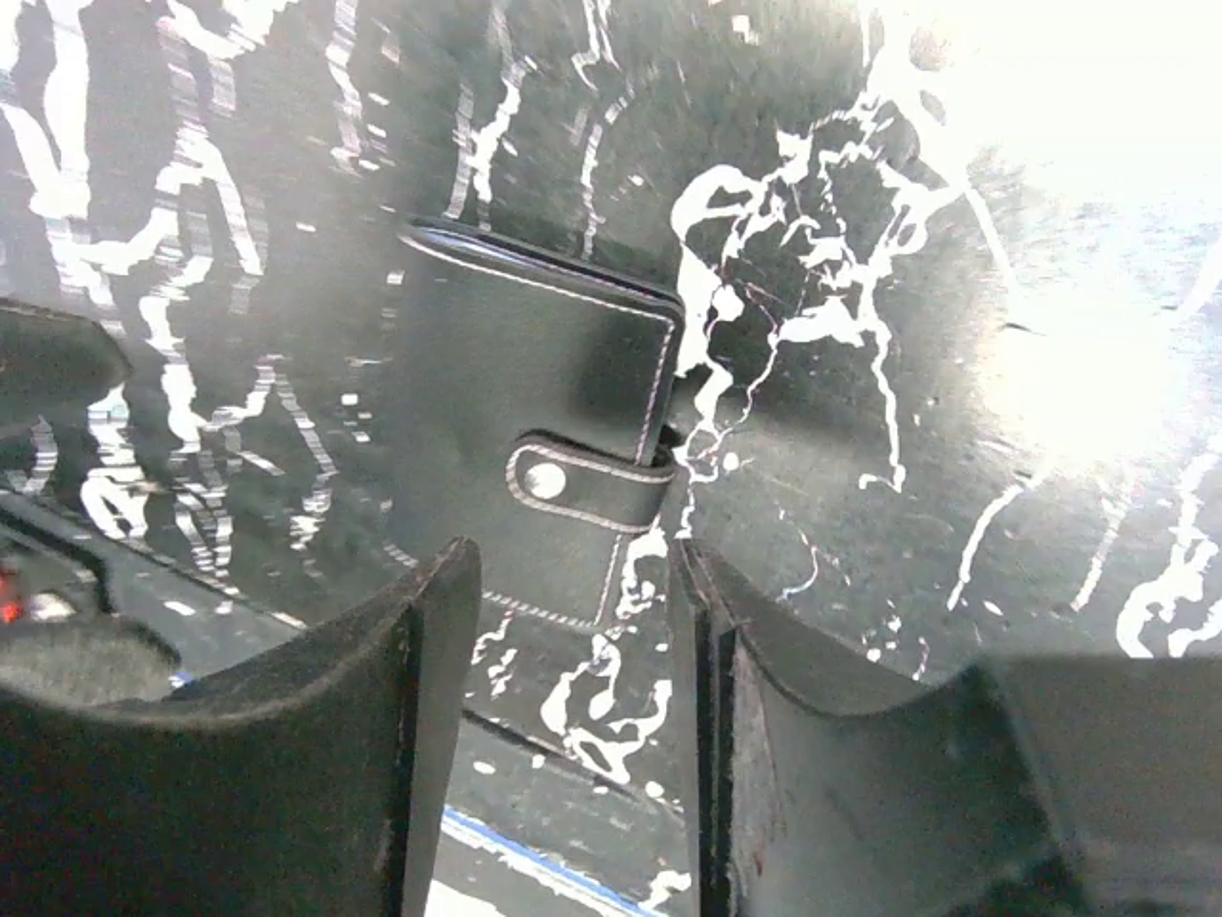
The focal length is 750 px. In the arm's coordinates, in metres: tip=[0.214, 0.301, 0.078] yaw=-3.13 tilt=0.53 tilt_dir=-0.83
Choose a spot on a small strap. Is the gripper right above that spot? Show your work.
Small strap: at (562, 478)
Going straight down, the gripper lands at: (645, 447)
Error right in the picture ~ -0.020 m
Error up in the picture ~ -0.009 m
Picture right, in the arm's axes = (cos(yaw), sin(yaw)) = (cos(-3.13), sin(-3.13)) = (-1.000, -0.012)
Picture up, in the arm's axes = (-sin(yaw), cos(yaw)) = (0.012, -1.000)
Move = error right * picture right + error up * picture up = -0.020 * (-1.000, -0.012) + (-0.009) * (0.012, -1.000) = (0.020, 0.009) m
New position = tip + move = (0.214, 0.301) + (0.020, 0.009) = (0.234, 0.310) m
Length of the move = sqrt(0.020**2 + 0.009**2) = 0.022 m
Lined up (within 0.02 m)? 0.022 >= 0.02, so no
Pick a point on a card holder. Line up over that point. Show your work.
Card holder: at (531, 371)
Going straight down, the gripper lands at: (645, 447)
Error right in the picture ~ -0.030 m
Error up in the picture ~ 0.016 m
Picture right, in the arm's axes = (cos(yaw), sin(yaw)) = (cos(-3.13), sin(-3.13)) = (-1.000, -0.012)
Picture up, in the arm's axes = (-sin(yaw), cos(yaw)) = (0.012, -1.000)
Move = error right * picture right + error up * picture up = -0.030 * (-1.000, -0.012) + 0.016 * (0.012, -1.000) = (0.030, -0.016) m
New position = tip + move = (0.214, 0.301) + (0.030, -0.016) = (0.244, 0.285) m
Length of the move = sqrt(0.030**2 + (-0.016)**2) = 0.034 m
Lined up to begin with (within 0.02 m)? 0.034 >= 0.02, so no
